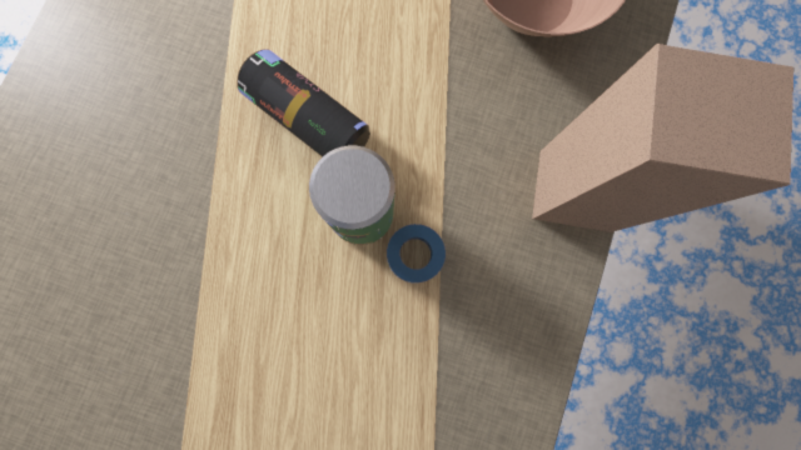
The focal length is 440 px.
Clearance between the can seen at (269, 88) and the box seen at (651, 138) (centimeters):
18.0
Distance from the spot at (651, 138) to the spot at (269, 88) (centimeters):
32.6
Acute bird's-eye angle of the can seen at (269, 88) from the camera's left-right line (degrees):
38
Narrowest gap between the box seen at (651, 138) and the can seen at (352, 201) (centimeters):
14.5
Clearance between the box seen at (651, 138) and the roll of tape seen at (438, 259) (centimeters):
10.0
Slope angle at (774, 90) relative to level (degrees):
0
